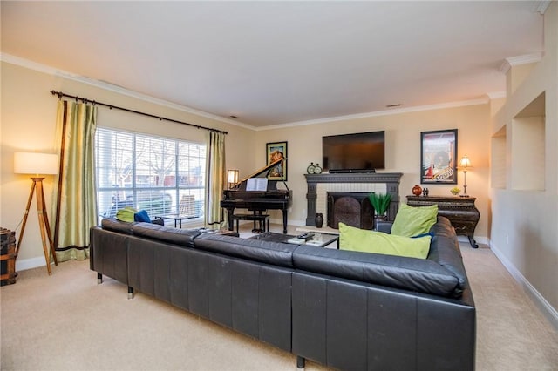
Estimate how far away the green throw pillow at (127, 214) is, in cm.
297.8
